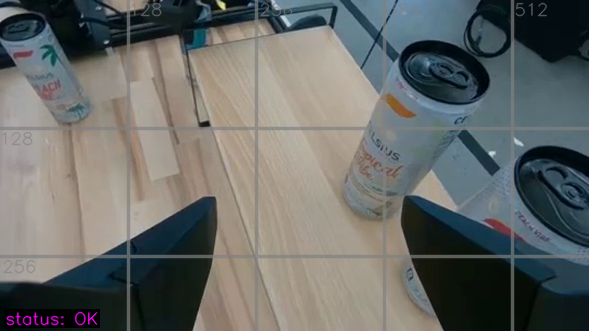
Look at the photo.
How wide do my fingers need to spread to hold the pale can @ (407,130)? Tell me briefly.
Best guess: 55 millimetres.
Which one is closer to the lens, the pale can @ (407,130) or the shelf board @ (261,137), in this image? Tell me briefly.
Looks like the pale can.
